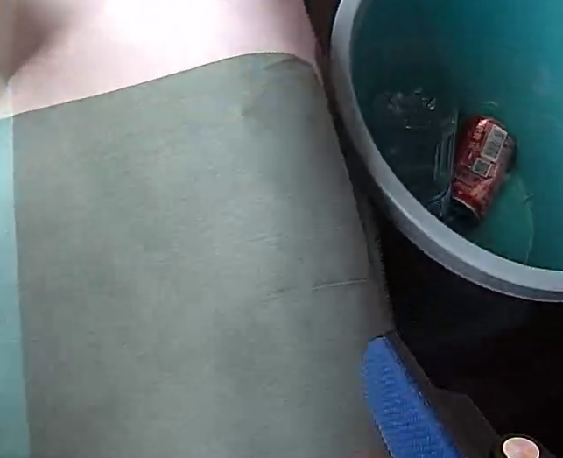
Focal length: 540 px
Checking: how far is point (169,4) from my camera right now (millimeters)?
226 mm

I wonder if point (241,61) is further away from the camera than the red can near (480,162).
No

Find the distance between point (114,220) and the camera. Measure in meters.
0.20 m

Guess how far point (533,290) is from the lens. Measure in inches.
9 in

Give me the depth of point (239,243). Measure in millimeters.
191 mm

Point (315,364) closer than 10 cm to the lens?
No

